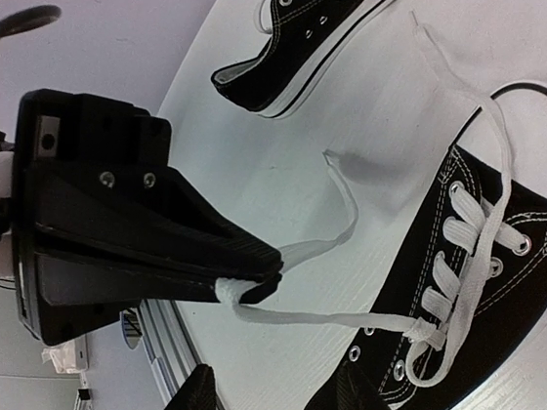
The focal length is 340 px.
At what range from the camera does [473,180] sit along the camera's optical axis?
132 millimetres

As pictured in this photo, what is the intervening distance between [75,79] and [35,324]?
1.705ft

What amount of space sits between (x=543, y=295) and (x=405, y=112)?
0.476 feet

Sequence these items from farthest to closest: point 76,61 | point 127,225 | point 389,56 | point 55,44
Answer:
point 76,61
point 55,44
point 389,56
point 127,225

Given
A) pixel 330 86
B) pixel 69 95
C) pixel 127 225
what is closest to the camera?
pixel 127 225

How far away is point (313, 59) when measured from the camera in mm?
258

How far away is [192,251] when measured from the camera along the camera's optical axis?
0.090 metres

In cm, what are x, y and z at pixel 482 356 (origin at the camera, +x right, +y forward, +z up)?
(9.6, 12.4, -7.0)

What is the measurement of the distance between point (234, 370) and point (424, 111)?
0.272 m

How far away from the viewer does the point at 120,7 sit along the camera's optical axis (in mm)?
442

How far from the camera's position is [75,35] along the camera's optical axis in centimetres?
43.5

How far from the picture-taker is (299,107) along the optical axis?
290mm

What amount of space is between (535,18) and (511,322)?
0.181 m

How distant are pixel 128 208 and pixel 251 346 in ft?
0.741

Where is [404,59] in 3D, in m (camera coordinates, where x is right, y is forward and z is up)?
(0.094, 0.215, 0.105)

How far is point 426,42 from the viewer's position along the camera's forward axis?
7.99 inches

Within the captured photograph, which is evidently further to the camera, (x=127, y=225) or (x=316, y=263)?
(x=316, y=263)

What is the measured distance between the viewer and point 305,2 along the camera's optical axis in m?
0.226

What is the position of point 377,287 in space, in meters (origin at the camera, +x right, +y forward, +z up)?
(0.066, 0.203, -0.053)

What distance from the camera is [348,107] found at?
0.814ft

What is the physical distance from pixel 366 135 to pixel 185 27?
0.437 meters

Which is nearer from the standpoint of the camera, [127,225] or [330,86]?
[127,225]

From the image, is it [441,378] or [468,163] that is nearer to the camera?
[441,378]
